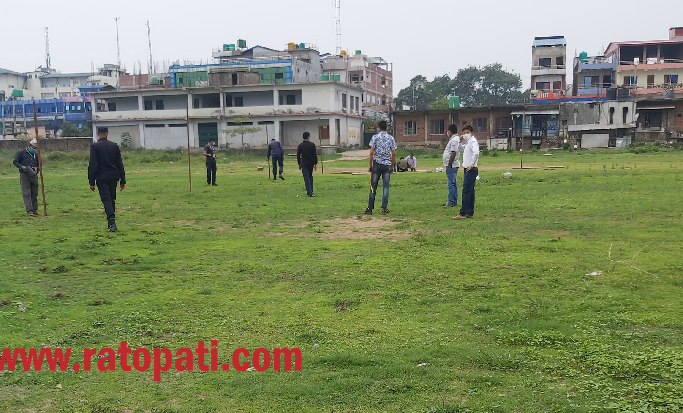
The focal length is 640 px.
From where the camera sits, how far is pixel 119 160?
39.1 feet

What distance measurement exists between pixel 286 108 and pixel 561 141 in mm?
24364

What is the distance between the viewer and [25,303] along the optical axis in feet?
20.9

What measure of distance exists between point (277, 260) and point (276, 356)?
365 cm

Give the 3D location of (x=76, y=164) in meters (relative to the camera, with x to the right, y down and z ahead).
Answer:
(-17.16, -2.69, 41.83)

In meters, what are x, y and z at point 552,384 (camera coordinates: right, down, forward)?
(1.38, 1.16, 4.11)

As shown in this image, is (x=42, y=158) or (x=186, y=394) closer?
(x=186, y=394)

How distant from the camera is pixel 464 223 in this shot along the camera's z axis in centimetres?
1127

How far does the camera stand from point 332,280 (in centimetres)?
716

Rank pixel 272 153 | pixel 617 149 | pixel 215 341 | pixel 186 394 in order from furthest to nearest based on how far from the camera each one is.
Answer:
pixel 617 149 → pixel 272 153 → pixel 215 341 → pixel 186 394

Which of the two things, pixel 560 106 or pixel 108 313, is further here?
pixel 560 106

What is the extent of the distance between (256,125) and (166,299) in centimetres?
5353

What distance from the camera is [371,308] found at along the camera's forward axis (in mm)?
5957

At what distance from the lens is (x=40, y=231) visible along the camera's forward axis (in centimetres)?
1139

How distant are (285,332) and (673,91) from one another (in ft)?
207

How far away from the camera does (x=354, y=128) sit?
64.0m

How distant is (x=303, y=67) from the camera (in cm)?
6569

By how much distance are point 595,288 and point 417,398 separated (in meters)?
3.21

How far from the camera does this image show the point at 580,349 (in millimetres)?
4687

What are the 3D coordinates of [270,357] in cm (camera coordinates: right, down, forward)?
(-53, 113, 477)

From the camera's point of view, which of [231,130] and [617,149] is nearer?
[617,149]

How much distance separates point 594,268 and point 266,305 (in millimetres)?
3813

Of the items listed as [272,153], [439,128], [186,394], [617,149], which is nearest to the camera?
[186,394]
